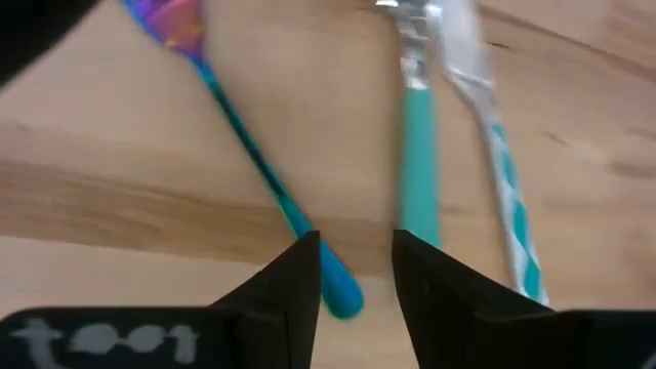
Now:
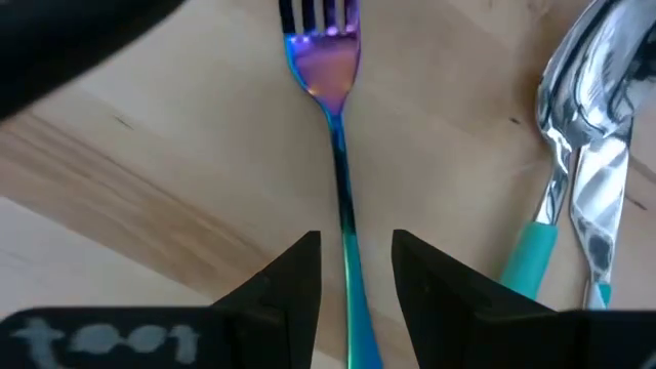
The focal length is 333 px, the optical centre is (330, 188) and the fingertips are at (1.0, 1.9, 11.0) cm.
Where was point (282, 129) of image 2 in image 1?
[161, 89]
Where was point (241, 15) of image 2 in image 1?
out of view
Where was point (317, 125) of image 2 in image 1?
[191, 81]
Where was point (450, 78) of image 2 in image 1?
out of view
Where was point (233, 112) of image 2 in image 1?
[112, 87]
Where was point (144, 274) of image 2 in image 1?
[104, 253]
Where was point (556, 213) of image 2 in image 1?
[428, 76]
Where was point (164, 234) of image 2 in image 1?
[105, 213]
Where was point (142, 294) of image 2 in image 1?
[110, 271]
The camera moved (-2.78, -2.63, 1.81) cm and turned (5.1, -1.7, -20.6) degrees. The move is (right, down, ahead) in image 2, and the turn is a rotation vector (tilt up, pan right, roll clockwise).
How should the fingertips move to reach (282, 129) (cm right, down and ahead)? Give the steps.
Match in image 1: (161, 89)
Lens distortion: small
With the camera's turn undone = (161, 89) rotated by (-5.1, 1.7, 20.6) degrees = (216, 72)
Parallax in x = 216 - 282 = -66 px
Pixels from centre = 216 - 330 = -114 px
Depth = (focal length · move right - pixels from centre · move ahead) / parallax = (333 · (-2.78) - (-114) · 1.81) / (-66) = (-925.74 - (-206.34)) / (-66) = -719.4 / (-66) = 10.9 cm
Right of the camera = (x - centre x) · depth / focal length = (282 - 330) · 10.9 / 333 = -1.6 cm
Down from the camera = (y - centre y) · depth / focal length = (129 - 188) · 10.9 / 333 = -1.9 cm
Offset = (right, down, depth) - fingertips = (-1.6, -1.9, 10.9) - (1.0, 1.9, 11.0) = (-2.6, -3.8, -0.1) cm
Between the fingers? no
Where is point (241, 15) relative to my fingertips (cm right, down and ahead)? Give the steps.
Match in image 1: out of view, so can't triangulate
Estimated depth ≈ 10.0 cm
Right of the camera = (x - centre x) · depth / focal length = (241 - 330) · 10.0 / 333 = -2.7 cm
Down from the camera = (y - centre y) · depth / focal length = (15 - 188) · 10.0 / 333 = -5.2 cm
Offset = (right, down, depth) - fingertips = (-2.7, -5.2, 10.0) - (1.0, 1.9, 11.0) = (-3.7, -7.1, -1.0) cm
Between the fingers? no
